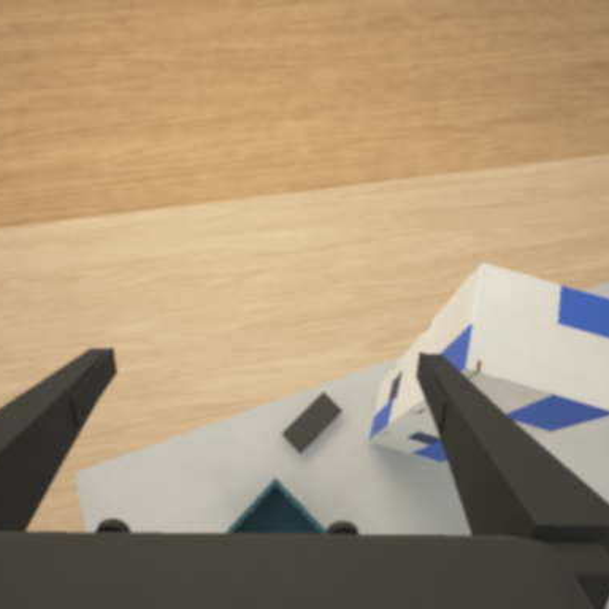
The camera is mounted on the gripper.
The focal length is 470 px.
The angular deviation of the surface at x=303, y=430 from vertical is 90°.
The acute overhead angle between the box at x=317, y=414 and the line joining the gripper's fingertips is 45°.
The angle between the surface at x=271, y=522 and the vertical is 90°.
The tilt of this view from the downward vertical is 24°.
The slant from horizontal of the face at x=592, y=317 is 0°.
